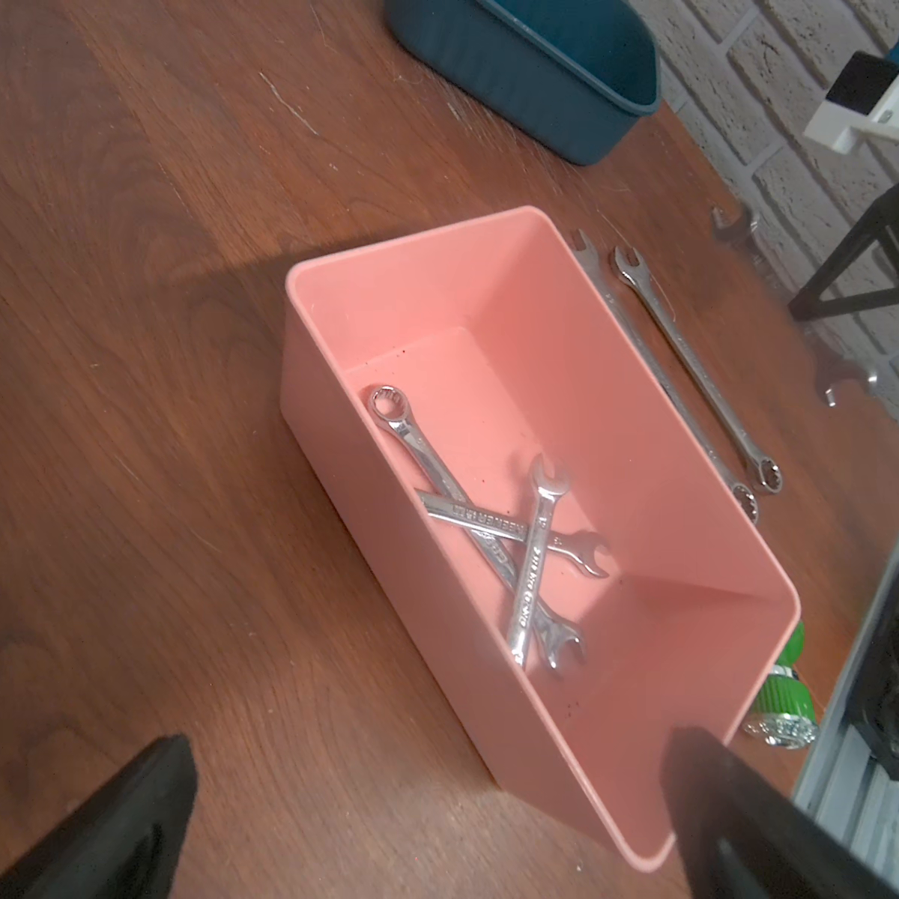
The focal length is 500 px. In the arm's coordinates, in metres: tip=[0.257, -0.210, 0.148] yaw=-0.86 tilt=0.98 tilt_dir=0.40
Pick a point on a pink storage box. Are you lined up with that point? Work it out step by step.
Pink storage box: at (622, 404)
Going straight down, the gripper lands at: (303, 724)
Offset right in the image ~ 0.145 m
Offset up in the image ~ 0.143 m
Image right, in the arm's axes = (cos(yaw), sin(yaw)) = (cos(-0.86), sin(-0.86)) = (0.652, -0.758)
Image up, in the arm's axes = (-sin(yaw), cos(yaw)) = (0.758, 0.652)
Move = offset right * image right + offset up * image up = 0.145 * (0.652, -0.758) + 0.143 * (0.758, 0.652) = (0.203, -0.017) m
New position = tip + move = (0.257, -0.210) + (0.203, -0.017) = (0.460, -0.227) m
Length of the move = sqrt(0.203**2 + (-0.017)**2) = 0.204 m
Lined up (within 0.02 m)? 0.204 >= 0.02, so no
